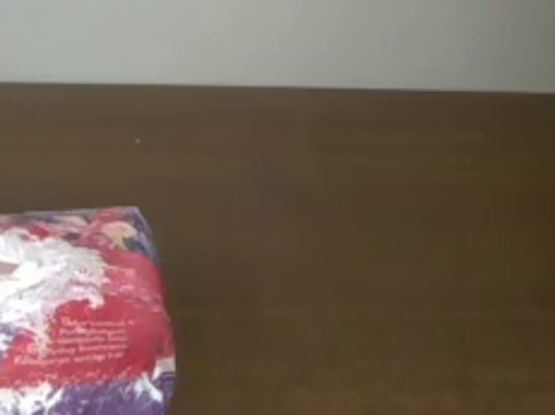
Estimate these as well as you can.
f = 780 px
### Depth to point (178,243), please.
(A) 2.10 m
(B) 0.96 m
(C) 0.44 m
(C) 0.44 m

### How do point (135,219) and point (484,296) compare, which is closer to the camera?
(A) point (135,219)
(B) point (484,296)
(A) point (135,219)

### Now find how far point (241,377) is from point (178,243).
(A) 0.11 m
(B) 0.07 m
(A) 0.11 m

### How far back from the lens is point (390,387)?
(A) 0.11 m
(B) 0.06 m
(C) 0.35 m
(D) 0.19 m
(C) 0.35 m

